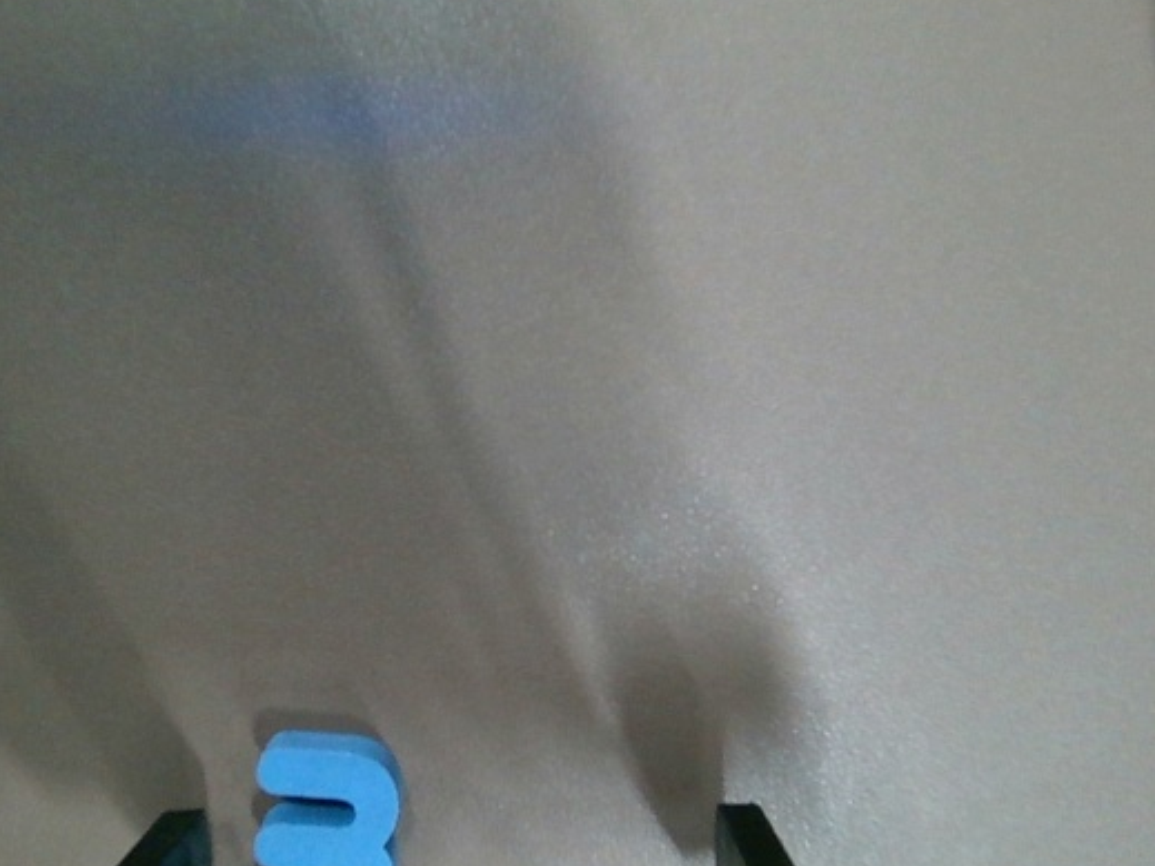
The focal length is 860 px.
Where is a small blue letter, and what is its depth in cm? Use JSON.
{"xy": [326, 840], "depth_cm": 14.6}
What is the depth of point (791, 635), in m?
0.15
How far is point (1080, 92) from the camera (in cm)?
14.0
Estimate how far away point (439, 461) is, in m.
0.15
